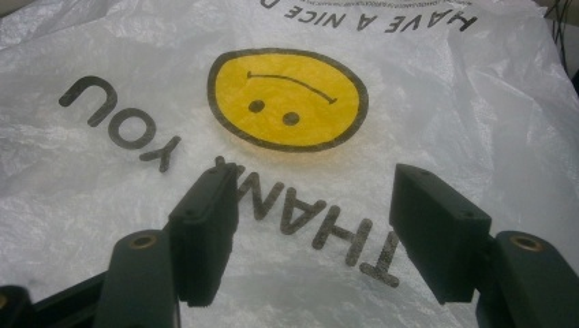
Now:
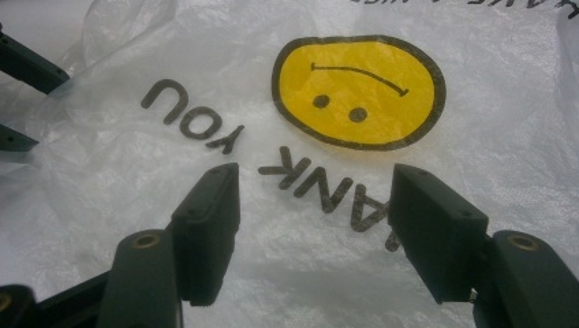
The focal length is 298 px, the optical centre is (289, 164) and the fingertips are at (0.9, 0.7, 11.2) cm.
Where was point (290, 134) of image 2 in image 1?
[225, 141]
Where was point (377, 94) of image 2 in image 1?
[308, 101]
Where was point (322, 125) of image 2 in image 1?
[258, 129]
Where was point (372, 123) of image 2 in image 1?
[304, 126]
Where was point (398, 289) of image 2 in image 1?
[325, 284]
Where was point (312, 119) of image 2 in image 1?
[247, 124]
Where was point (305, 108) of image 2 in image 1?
[240, 113]
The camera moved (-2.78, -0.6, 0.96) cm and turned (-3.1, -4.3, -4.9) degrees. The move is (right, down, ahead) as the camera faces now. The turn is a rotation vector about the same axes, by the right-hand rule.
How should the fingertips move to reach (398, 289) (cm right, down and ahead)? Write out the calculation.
Match in image 1: (325, 284)
Lens distortion: small
Without the rotation = (325, 284) rotated by (3.1, 4.3, 4.9) degrees = (337, 270)
Parallax in x = 337 - 398 = -61 px
Pixels from centre = 337 - 289 = 48 px
Depth = (focal length * move right - pixels from centre * move ahead) / parallax = (298 * (-2.78) - 48 * 0.96) / (-61) = (-828.44 - 46.08) / (-61) = -874.52 / (-61) = 14.3 cm
Right of the camera = (x - centre x) * depth / focal length = (398 - 289) * 14.3 / 298 = 5.2 cm
Down from the camera = (y - centre y) * depth / focal length = (289 - 164) * 14.3 / 298 = 6.0 cm
From the fingertips = (right, down, depth) - fingertips = (5.2, 6.0, 14.3) - (0.9, 0.7, 11.2) = (4.3, 5.3, 3.1) cm
Between the fingers? no
